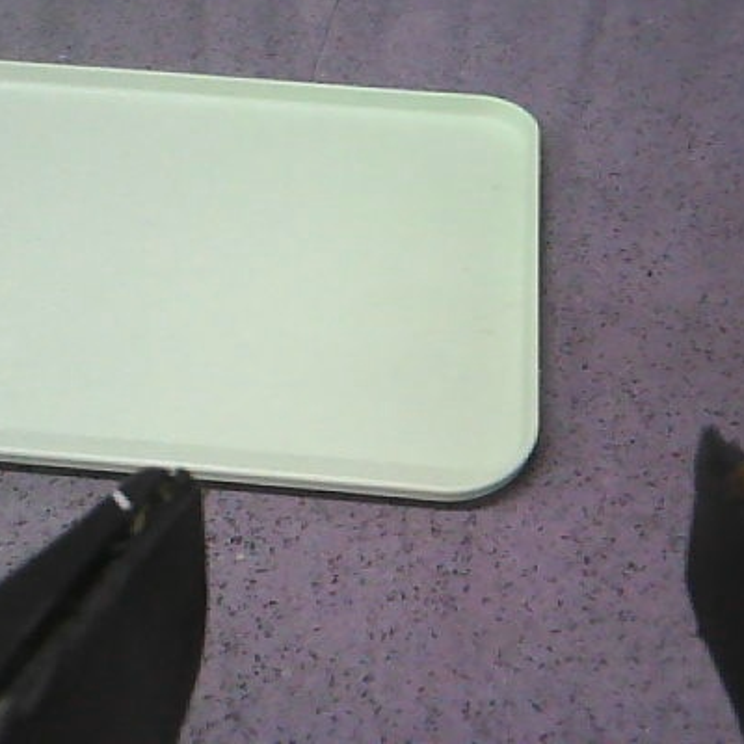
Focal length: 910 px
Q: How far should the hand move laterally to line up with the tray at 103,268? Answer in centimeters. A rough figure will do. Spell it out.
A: fifteen centimetres to the left
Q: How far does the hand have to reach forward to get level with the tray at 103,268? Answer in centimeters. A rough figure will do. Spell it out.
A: twenty-nine centimetres
